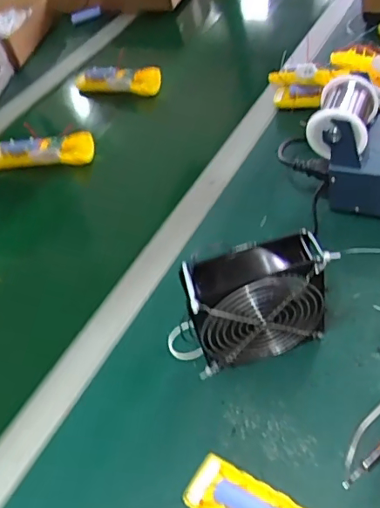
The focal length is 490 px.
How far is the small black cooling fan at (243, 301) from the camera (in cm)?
45.6
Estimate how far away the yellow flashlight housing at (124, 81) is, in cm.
87.9
